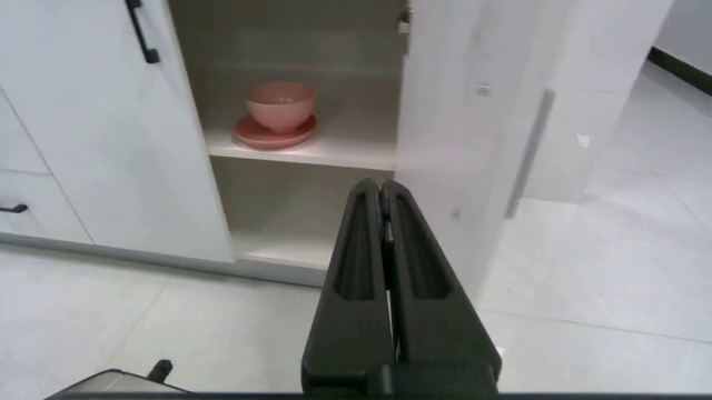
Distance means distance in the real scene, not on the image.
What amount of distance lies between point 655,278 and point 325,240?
855 mm

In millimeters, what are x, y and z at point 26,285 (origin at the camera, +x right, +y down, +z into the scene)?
(-880, 217, 968)

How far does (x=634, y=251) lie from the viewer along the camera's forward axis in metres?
1.019

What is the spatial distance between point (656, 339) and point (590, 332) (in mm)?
141

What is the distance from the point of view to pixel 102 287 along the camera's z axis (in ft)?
3.128

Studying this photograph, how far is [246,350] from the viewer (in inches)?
31.98

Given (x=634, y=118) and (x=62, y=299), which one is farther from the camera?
(x=634, y=118)

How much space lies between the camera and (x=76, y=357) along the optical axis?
0.812m

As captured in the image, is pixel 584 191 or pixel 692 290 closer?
pixel 692 290

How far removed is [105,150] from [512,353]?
37.59 inches

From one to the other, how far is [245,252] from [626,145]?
149.2 cm

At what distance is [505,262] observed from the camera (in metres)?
0.992

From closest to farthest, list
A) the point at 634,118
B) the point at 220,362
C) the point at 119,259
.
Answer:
the point at 220,362
the point at 119,259
the point at 634,118

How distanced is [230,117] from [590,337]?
0.948m

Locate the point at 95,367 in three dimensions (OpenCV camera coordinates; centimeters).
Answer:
(-55.8, 34.9, 77.6)

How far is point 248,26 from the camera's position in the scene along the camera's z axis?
41.00 inches

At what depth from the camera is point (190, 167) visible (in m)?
0.728

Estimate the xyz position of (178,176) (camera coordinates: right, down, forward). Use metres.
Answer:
(-0.365, -0.055, 0.745)

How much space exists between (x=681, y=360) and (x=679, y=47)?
6.695 ft

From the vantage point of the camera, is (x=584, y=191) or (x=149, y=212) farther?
(x=584, y=191)

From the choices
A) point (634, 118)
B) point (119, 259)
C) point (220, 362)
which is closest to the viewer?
point (220, 362)

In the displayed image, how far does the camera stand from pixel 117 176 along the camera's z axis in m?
0.771

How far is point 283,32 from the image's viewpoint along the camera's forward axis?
40.71 inches
